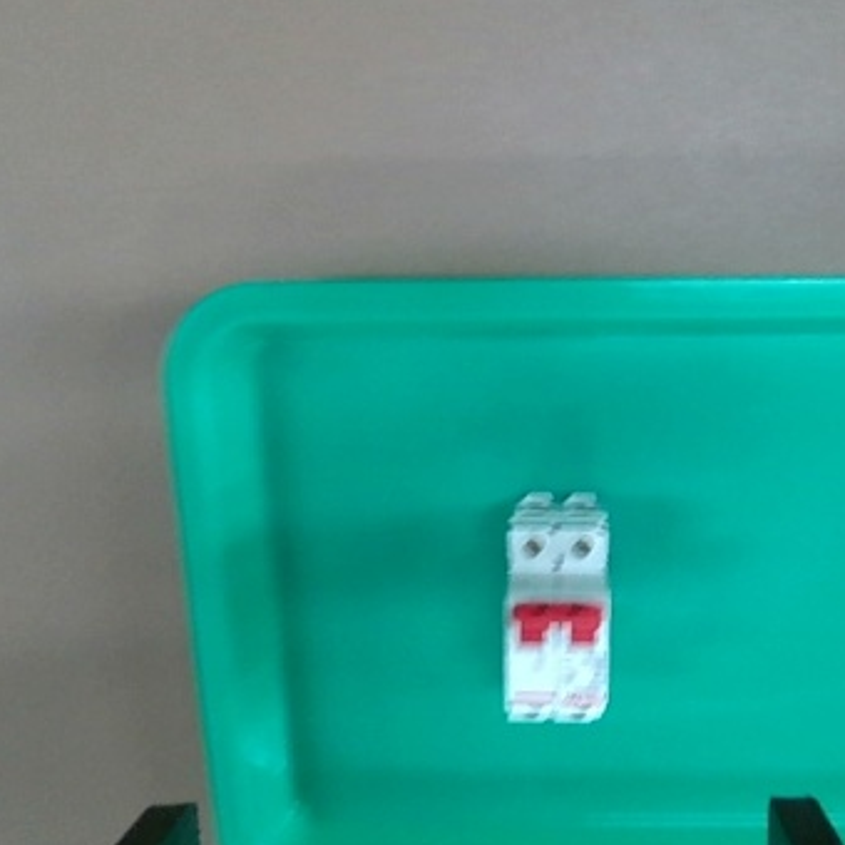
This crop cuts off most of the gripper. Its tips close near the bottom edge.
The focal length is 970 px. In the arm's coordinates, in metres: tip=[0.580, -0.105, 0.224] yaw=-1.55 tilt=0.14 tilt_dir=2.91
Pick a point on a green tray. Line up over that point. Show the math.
Green tray: at (821, 461)
Spot straight below the gripper: (534, 474)
Error right in the picture ≈ 0.114 m
Error up in the picture ≈ 0.006 m
Picture right, in the arm's axes = (cos(yaw), sin(yaw)) = (cos(-1.55), sin(-1.55)) = (0.021, -1.000)
Picture up, in the arm's axes = (-sin(yaw), cos(yaw)) = (1.000, 0.021)
Move = error right · picture right + error up · picture up = 0.114 · (0.021, -1.000) + 0.006 · (1.000, 0.021) = (0.008, -0.114) m
Target = tip + move = (0.580, -0.105) + (0.008, -0.114) = (0.588, -0.219) m
Distance to move = √(0.008² + (-0.114)²) = 0.114 m
Already lined up (within 0.02 m)? 0.114 ≥ 0.02, so no
